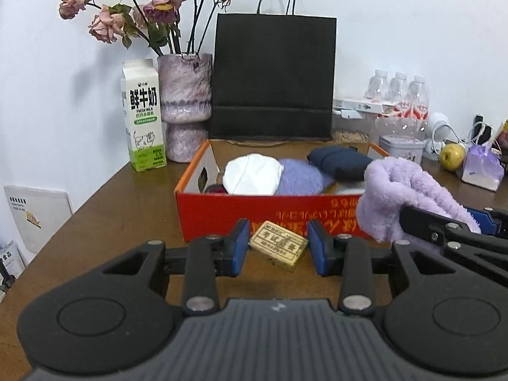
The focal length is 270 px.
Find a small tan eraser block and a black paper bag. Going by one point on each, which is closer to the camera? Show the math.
Small tan eraser block: pixel (276, 243), depth ≈ 13.5 cm
Black paper bag: pixel (274, 71), depth ≈ 53.6 cm
Comparison: 13.5 < 53.6
Answer: small tan eraser block
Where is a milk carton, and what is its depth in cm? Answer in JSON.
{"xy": [140, 83], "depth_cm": 47.4}
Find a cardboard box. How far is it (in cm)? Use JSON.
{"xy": [204, 214], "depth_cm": 29.9}
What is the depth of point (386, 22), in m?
0.615
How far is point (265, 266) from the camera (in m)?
0.286
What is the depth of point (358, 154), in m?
0.385
